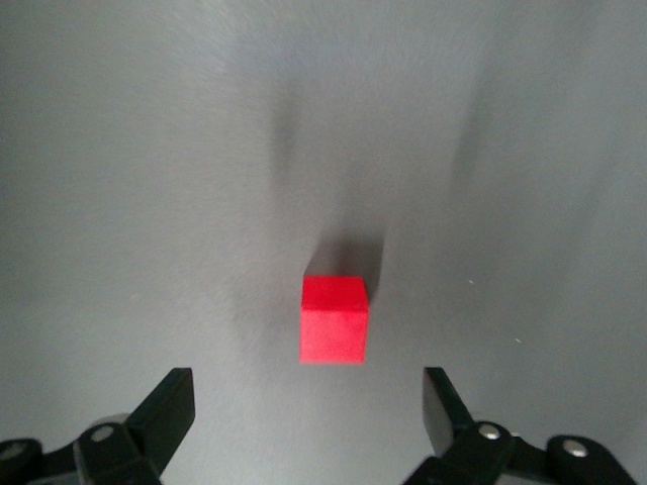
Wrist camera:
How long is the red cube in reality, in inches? 1.9
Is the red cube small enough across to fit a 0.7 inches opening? No.
